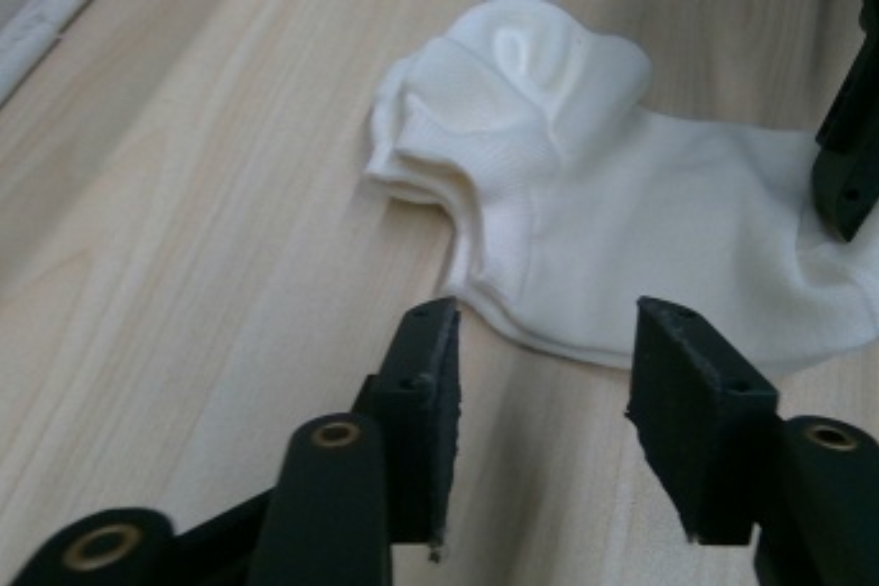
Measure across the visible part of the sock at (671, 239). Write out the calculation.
True size ≈ 14.8 cm
Opposite edges: (375, 95), (875, 338)
Apparent size = sqrt((875 - 375)^2 + (338 - 95)^2) = 556 px
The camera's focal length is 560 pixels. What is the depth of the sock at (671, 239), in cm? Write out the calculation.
Distance from the camera = focal length * true size / apparent size = 560 * 14.8 / 556 = 14.9 cm
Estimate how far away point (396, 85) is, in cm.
16.8
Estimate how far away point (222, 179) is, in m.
0.160
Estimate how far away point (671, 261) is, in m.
0.146
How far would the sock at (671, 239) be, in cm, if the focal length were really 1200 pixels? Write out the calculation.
Distance from the camera = focal length * true size / apparent size = 1200 * 14.8 / 556 = 31.9 cm
